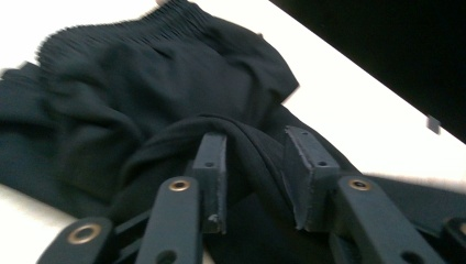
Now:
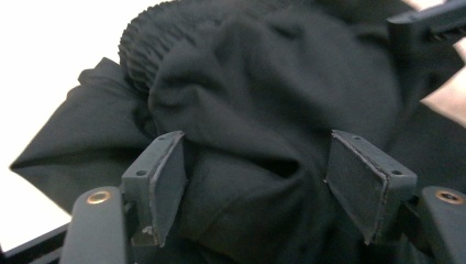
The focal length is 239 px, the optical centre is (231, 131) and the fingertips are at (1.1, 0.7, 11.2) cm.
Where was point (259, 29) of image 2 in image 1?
[142, 49]
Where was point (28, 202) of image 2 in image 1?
out of view
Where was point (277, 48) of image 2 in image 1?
[152, 63]
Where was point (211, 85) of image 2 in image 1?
[94, 83]
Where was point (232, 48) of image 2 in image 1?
[115, 60]
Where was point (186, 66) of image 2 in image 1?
[77, 69]
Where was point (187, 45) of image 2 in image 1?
[81, 55]
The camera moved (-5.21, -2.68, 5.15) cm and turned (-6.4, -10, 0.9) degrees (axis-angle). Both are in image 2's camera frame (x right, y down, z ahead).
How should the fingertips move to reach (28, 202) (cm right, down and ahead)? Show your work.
In image 1: out of view, so can't triangulate
Depth ≈ 11.9 cm
Right of the camera ≈ -10.3 cm
Down from the camera ≈ 3.6 cm
From the fingertips = (right, down, depth) - fingertips = (-10.3, 3.6, 11.9) - (1.1, 0.7, 11.2) = (-11.4, 2.9, 0.7) cm
Would closing now pinch that exact spot? no
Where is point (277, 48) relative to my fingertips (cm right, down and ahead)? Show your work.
In image 1: (152, 63)
Lens distortion: small
Without the rotation = (152, 63) rotated by (6.4, 10, -0.9) degrees = (193, 38)
Parallax in x = 193 - 277 = -84 px
Pixels from centre = 193 - 231 = -38 px
Depth = (focal length * move right - pixels from centre * move ahead) / parallax = (239 * (-5.21) - (-38) * 5.15) / (-84) = (-1245.19 - (-195.7)) / (-84) = -1049.49 / (-84) = 12.5 cm
Right of the camera = (x - centre x) * depth / focal length = (277 - 231) * 12.5 / 239 = 2.4 cm
Down from the camera = (y - centre y) * depth / focal length = (48 - 131) * 12.5 / 239 = -4.3 cm
From the fingertips = (right, down, depth) - fingertips = (2.4, -4.3, 12.5) - (1.1, 0.7, 11.2) = (1.3, -5.0, 1.3) cm
Would closing now pinch that exact spot? no
